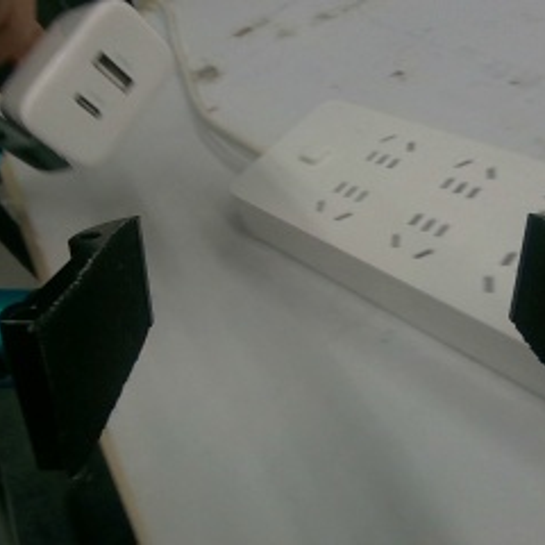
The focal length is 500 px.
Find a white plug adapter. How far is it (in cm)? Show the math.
Position in the image: (96, 64)
Edge pixels: (41, 39), (135, 111)
Size in the image = √((135 − 41)² + (111 − 39)²) = 118 px
Actual size ≈ 3.6 cm
Depth = focal length × actual size ÷ size in the image = 500 × 3.6 ÷ 118 = 15.3 cm
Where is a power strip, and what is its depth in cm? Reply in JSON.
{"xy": [391, 200], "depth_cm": 22.3}
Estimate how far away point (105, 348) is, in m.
0.09
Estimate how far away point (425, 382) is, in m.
0.20
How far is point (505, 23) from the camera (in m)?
0.34
